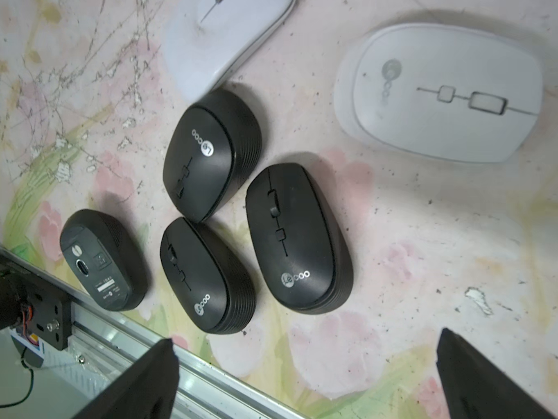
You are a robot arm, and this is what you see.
If this image were projected onto a thin translucent screen, which side of the white mouse near [439, 89] would the black mouse near [302, 253] seem to be on, right or left, to someone standing beside the projector? left
Suppose a detector swapped the horizontal pixel positions of the white mouse near [439, 89] and the black mouse near [302, 253], with x growing rightward. Would the x-value it gives the white mouse near [439, 89] be too large or too small? too small
If y counts upward from the bottom of the image, does max(y of the black mouse near [302, 253], y of the white mouse near [439, 89]) equal the y of the black mouse near [302, 253]? no
If the photo were flipped upside down, which of the white mouse near [439, 89] or the black mouse near [302, 253] would end up nearer the top edge? the black mouse
